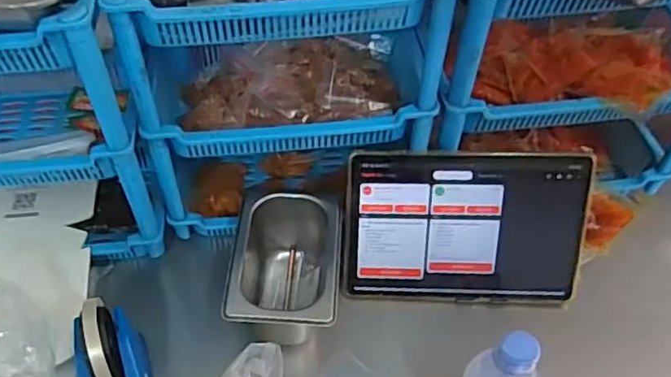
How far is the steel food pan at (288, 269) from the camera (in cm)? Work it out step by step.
Endpoints: (283, 191), (283, 348)
Real size ≈ 17.2 cm
Size in pixels = 348 − 191 = 157 px
Focal length ≈ 590 px
Distance = focal length × real size ÷ size in pixels = 590 × 17.2 ÷ 157 = 64.6 cm
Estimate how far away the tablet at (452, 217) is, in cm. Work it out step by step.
Endpoints: (344, 225), (586, 228)
Real size ≈ 26.5 cm
Size in pixels = √((586 − 344)² + (228 − 225)²) = 242 px
Distance = focal length × real size ÷ size in pixels = 590 × 26.5 ÷ 242 = 64.6 cm
